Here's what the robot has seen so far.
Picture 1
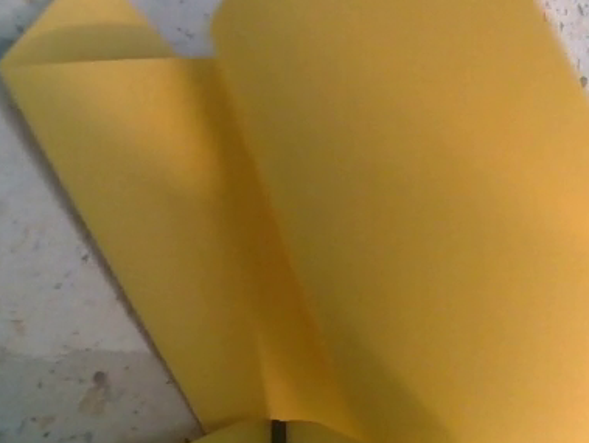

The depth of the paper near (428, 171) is 0.069 metres.
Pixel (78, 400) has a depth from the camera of 0.077 metres.
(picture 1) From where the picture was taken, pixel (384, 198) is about 0.071 metres away.
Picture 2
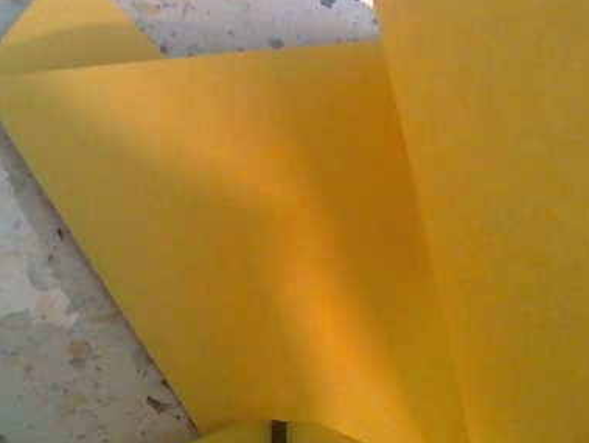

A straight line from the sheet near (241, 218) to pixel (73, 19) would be 0.033 metres long.
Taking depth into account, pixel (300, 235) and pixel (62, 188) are 0.035 metres apart.
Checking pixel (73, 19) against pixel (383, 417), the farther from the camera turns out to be pixel (383, 417).
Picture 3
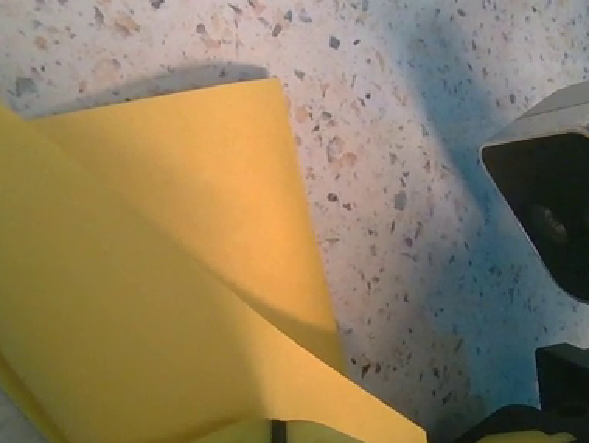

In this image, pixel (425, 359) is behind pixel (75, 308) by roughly 0.069 metres.
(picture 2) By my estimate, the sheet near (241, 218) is 0.085 metres from the camera.
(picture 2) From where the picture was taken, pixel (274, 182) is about 0.088 metres away.
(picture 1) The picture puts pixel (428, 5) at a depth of 0.063 metres.
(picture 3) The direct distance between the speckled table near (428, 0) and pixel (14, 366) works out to 0.128 metres.
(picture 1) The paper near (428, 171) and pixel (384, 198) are 0.006 metres apart.
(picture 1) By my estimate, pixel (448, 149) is 0.067 metres from the camera.
